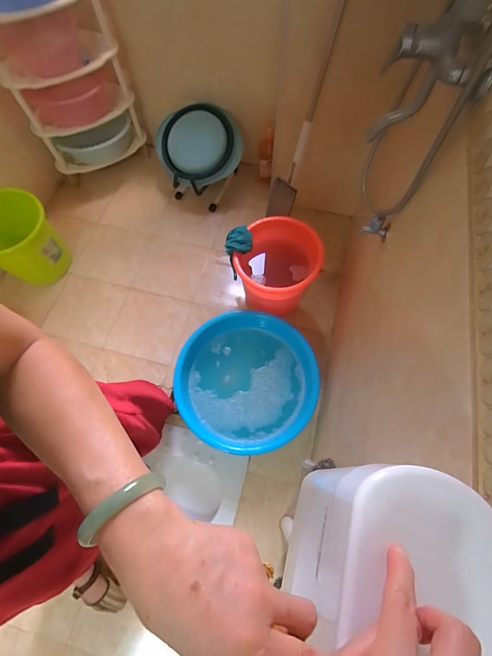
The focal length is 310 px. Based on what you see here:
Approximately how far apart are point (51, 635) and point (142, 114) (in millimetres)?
2106

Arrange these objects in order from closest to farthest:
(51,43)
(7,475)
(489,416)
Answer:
(489,416)
(7,475)
(51,43)

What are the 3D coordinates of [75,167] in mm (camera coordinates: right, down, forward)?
(-810, -763, 1493)

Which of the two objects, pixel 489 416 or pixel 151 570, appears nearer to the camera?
pixel 151 570

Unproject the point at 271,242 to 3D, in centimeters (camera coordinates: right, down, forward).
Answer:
(10.1, -34.1, 125.4)

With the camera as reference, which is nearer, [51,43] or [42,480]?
[42,480]

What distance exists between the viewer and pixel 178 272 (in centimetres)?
148.1

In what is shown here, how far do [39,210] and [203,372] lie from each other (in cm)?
90.5

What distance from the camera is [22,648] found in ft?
3.05

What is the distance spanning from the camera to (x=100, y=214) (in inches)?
62.76

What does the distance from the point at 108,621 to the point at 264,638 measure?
114.5 centimetres

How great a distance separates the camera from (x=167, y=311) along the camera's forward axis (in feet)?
4.46

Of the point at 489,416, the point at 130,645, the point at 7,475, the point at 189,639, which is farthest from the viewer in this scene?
the point at 130,645

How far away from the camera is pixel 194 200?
158.6 cm

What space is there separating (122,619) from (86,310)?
3.652 feet

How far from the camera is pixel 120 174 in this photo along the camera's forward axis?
5.248ft

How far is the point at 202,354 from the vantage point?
1204mm

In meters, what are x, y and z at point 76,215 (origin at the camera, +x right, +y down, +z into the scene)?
(-0.861, -0.570, 1.592)

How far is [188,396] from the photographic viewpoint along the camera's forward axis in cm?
112.3

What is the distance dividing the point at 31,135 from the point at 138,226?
54.0cm

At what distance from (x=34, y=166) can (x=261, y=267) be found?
1119 mm

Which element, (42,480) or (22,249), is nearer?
(42,480)

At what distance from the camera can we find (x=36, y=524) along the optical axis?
50.2cm
